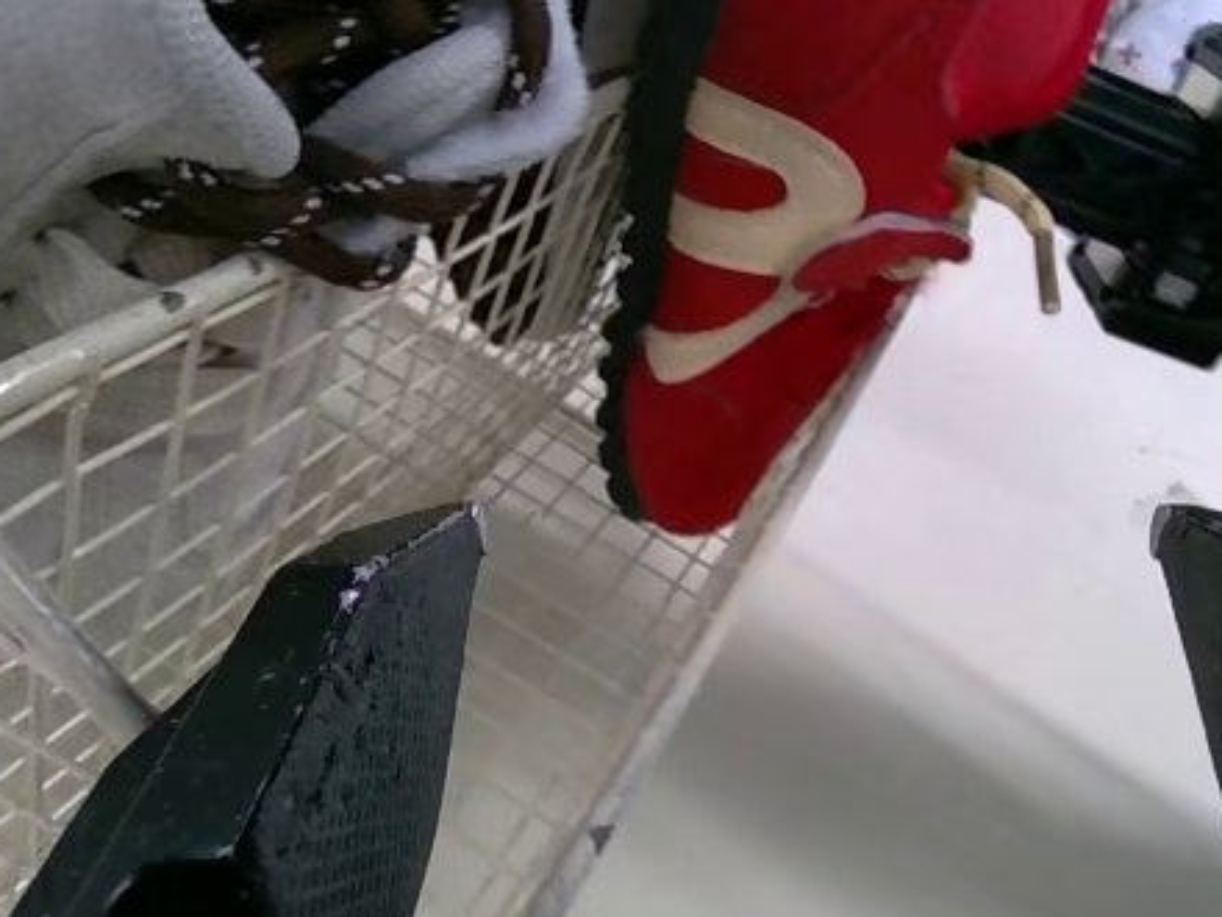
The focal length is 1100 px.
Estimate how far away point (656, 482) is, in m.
0.244
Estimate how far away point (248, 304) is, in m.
0.115
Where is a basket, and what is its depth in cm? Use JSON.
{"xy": [12, 565], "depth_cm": 9.2}
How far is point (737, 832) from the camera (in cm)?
27.0
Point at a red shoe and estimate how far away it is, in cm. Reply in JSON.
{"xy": [906, 15], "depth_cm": 16.4}
